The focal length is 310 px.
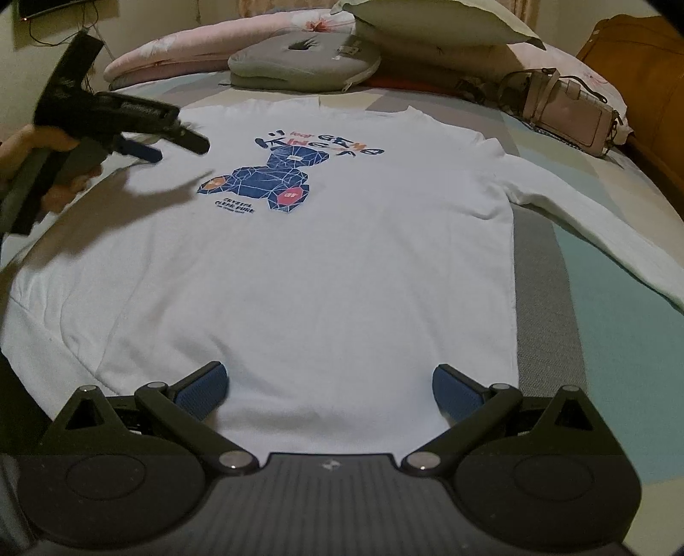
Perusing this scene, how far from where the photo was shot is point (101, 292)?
0.575 feet

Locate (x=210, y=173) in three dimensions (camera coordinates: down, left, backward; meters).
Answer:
(-0.117, 0.117, -0.280)

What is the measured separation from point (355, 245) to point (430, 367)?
0.096 metres

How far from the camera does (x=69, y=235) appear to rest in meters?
0.221

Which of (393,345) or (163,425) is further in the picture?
(393,345)

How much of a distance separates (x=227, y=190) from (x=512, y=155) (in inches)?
13.92

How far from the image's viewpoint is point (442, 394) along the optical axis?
12.4 centimetres

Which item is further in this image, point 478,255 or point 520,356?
point 478,255

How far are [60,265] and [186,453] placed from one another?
24.6 centimetres

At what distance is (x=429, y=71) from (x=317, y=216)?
67.0cm

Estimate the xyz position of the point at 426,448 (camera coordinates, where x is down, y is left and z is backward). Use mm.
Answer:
(34, -21, -60)

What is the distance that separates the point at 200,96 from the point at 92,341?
61.4cm

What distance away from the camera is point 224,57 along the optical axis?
0.760 m

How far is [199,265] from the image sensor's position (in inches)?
7.59

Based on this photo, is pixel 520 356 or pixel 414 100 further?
pixel 414 100

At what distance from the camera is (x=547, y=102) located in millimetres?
465

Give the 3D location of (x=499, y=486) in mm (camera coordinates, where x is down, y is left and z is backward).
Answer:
(36, -31, -44)

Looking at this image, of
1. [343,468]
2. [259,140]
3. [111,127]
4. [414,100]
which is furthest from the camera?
[414,100]

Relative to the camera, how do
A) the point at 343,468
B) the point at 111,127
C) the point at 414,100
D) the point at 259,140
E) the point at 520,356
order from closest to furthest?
the point at 343,468
the point at 520,356
the point at 111,127
the point at 259,140
the point at 414,100

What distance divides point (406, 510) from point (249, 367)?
11.6 cm

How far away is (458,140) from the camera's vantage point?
0.350 meters

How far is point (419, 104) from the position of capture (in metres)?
0.491

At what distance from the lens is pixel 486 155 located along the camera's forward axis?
1.071 ft
